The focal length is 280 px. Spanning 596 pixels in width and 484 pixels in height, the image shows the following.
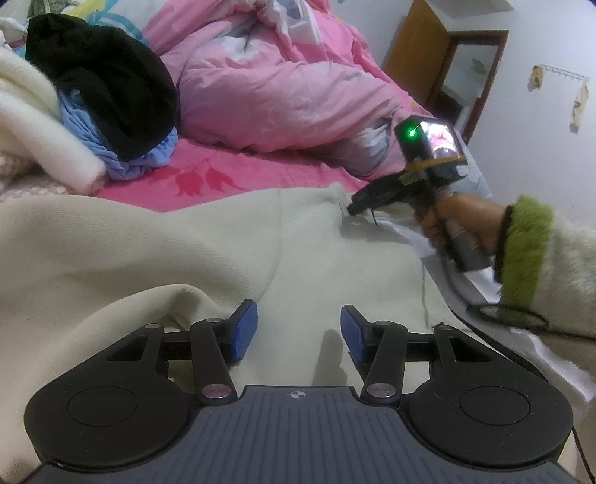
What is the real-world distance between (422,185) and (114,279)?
11.44 inches

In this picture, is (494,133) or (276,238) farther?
(494,133)

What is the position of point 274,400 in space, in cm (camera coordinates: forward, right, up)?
(6.0, -0.6, -3.8)

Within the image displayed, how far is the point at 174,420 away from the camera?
0.157 feet

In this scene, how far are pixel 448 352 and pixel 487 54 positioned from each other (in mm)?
2805

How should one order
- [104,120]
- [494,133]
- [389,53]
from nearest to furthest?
[104,120], [494,133], [389,53]

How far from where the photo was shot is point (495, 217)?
0.24m

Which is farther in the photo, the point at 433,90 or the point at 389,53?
the point at 433,90

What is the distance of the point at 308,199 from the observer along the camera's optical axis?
299 mm

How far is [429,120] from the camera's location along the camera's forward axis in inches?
10.56

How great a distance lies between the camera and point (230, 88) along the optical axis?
410 millimetres

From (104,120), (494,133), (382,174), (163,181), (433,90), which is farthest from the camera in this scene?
(433,90)

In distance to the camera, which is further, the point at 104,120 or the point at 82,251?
the point at 104,120

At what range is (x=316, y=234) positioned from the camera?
0.26 m

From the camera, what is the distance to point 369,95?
1.756ft

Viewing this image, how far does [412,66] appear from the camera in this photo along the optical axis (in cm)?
193.4

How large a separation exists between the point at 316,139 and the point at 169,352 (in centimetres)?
50.9

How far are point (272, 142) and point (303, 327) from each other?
1.333 feet

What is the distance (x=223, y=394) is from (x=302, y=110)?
0.49 m

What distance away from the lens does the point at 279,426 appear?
0.168 ft

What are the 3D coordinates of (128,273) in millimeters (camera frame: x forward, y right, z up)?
(111, -79, -14)

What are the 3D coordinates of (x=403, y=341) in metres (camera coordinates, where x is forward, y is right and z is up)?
(0.087, 0.035, -0.034)

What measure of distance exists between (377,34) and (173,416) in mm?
2615
